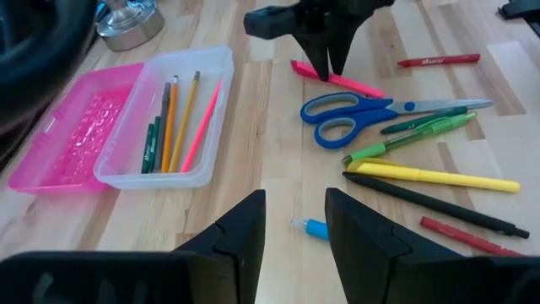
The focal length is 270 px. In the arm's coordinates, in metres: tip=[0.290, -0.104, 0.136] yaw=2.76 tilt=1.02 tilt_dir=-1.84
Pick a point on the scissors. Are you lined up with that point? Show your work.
Scissors: pixel (369, 111)
Spot straight below the gripper: (316, 285)
Error right in the image ~ 0.076 m
Error up in the image ~ 0.171 m
Image right, in the arm's axes = (cos(yaw), sin(yaw)) = (cos(2.76), sin(2.76)) = (-0.928, 0.372)
Image up, in the arm's axes = (-sin(yaw), cos(yaw)) = (-0.372, -0.928)
Move = error right * image right + error up * image up = 0.076 * (-0.928, 0.372) + 0.171 * (-0.372, -0.928) = (-0.134, -0.130) m
Goal = tip + move = (0.290, -0.104) + (-0.134, -0.130) = (0.156, -0.234) m
Distance to move = sqrt((-0.134)**2 + (-0.130)**2) = 0.187 m
Lined up (within 0.02 m)? 0.187 >= 0.02, so no
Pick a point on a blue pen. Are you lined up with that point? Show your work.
Blue pen: pixel (315, 228)
Spot straight below the gripper: (316, 285)
Error right in the image ~ 0.004 m
Error up in the image ~ 0.044 m
Image right, in the arm's axes = (cos(yaw), sin(yaw)) = (cos(2.76), sin(2.76)) = (-0.928, 0.372)
Image up, in the arm's axes = (-sin(yaw), cos(yaw)) = (-0.372, -0.928)
Move = error right * image right + error up * image up = 0.004 * (-0.928, 0.372) + 0.044 * (-0.372, -0.928) = (-0.020, -0.039) m
Goal = tip + move = (0.290, -0.104) + (-0.020, -0.039) = (0.270, -0.143) m
Distance to move = sqrt((-0.020)**2 + (-0.039)**2) = 0.044 m
Lined up (within 0.02 m)? 0.044 >= 0.02, so no
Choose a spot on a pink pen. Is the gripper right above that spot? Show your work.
Pink pen: pixel (302, 67)
Spot straight below the gripper: (316, 285)
Error right in the image ~ 0.008 m (as if seen from straight overhead; perspective puts the point's pixel left of the landing spot)
Error up in the image ~ 0.263 m
Image right, in the arm's axes = (cos(yaw), sin(yaw)) = (cos(2.76), sin(2.76)) = (-0.928, 0.372)
Image up, in the arm's axes = (-sin(yaw), cos(yaw)) = (-0.372, -0.928)
Move = error right * image right + error up * image up = 0.008 * (-0.928, 0.372) + 0.263 * (-0.372, -0.928) = (-0.105, -0.241) m
Goal = tip + move = (0.290, -0.104) + (-0.105, -0.241) = (0.185, -0.345) m
Distance to move = sqrt((-0.105)**2 + (-0.241)**2) = 0.263 m
Lined up (within 0.02 m)? 0.263 >= 0.02, so no
